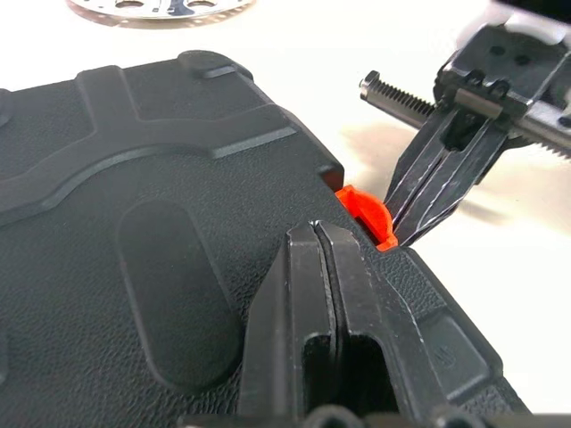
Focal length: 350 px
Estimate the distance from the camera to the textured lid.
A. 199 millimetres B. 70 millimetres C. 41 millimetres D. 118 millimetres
D.
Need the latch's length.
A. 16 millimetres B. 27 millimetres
B.
